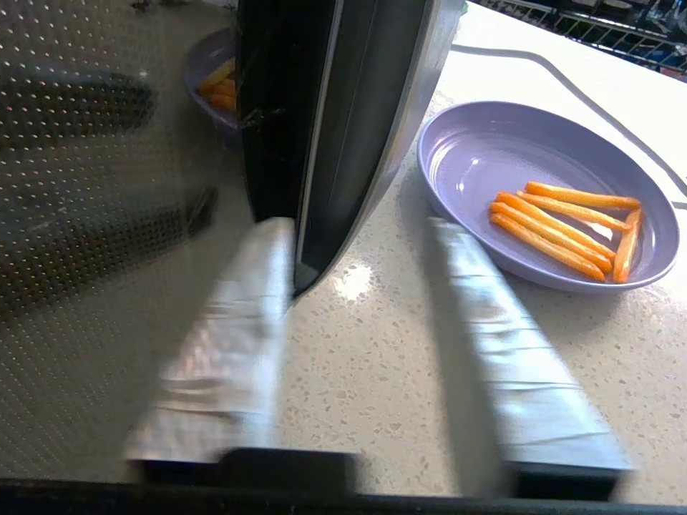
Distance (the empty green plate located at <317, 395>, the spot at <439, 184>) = Not in this picture.
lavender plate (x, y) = <474, 154>
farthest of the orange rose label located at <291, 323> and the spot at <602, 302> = No orange rose label in view.
